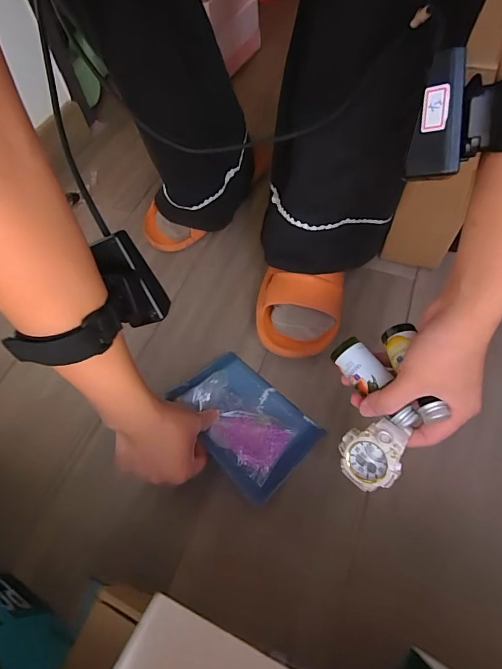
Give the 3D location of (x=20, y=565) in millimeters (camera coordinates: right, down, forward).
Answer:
(-219, 219, 361)

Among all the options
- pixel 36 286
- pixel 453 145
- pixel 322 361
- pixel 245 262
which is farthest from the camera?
pixel 245 262

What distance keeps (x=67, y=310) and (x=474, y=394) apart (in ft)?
0.908

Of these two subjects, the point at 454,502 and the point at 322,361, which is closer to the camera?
the point at 454,502

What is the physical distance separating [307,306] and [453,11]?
0.908ft

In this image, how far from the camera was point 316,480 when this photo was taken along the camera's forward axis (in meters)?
0.397

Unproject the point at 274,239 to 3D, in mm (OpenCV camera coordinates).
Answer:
(27, -109, 432)

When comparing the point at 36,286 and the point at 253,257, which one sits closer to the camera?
the point at 36,286

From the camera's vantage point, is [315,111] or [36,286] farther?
[315,111]

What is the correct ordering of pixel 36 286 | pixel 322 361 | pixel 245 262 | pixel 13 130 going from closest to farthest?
pixel 13 130
pixel 36 286
pixel 322 361
pixel 245 262

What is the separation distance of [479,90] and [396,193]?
0.587 ft

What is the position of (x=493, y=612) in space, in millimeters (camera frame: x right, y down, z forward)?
(203, 233, 330)

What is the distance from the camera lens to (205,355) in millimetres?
468

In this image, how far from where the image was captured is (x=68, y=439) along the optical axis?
16.69 inches

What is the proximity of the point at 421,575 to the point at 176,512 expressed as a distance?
0.751 feet

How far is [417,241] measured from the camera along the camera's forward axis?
492mm

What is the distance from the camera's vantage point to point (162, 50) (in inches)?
14.74

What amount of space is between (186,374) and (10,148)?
31.5 centimetres

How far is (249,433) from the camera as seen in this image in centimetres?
39.6

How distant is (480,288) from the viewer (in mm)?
240

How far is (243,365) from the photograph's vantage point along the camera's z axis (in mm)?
449

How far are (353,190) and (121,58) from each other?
0.847ft

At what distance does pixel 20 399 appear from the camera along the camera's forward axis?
0.457m
